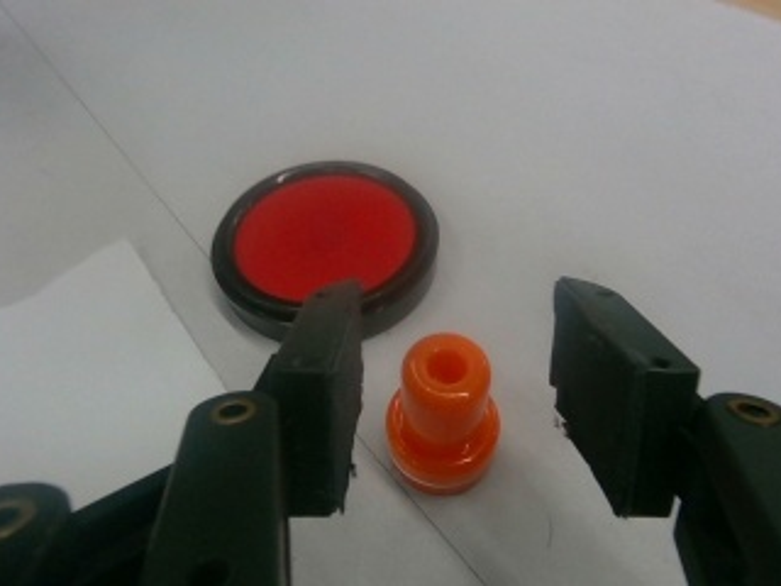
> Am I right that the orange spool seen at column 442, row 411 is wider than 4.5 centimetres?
nope
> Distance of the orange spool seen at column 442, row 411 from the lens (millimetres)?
about 104 millimetres
